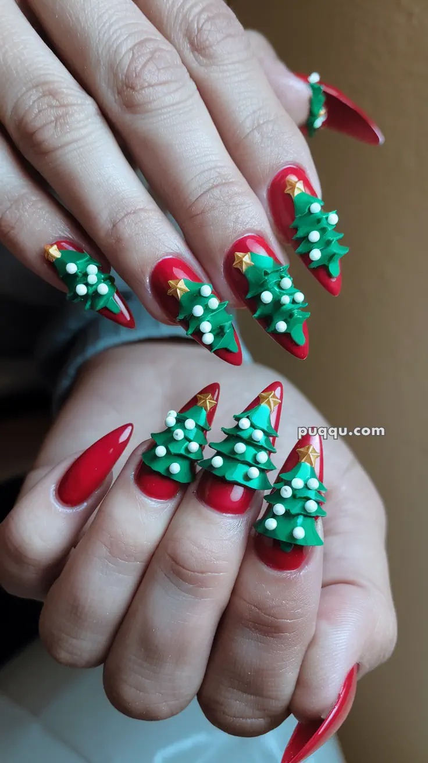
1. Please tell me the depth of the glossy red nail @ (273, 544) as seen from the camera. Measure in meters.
~0.147 metres
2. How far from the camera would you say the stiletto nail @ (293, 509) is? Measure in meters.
~0.143 metres
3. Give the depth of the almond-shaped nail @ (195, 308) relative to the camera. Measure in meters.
~0.144 metres
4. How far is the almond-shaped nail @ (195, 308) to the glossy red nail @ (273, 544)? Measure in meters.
~0.049 metres
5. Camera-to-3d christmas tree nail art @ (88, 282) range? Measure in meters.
~0.149 metres
